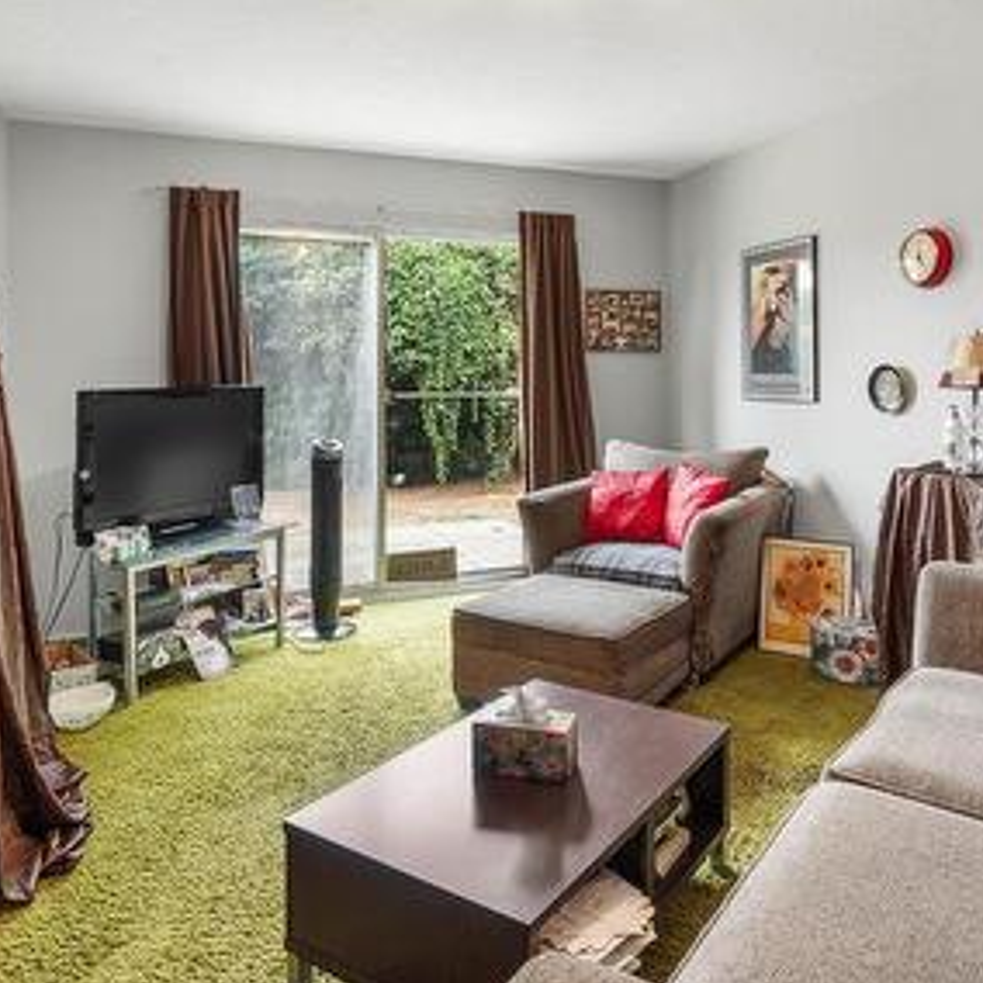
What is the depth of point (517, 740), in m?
1.779
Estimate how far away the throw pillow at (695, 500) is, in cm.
356.8
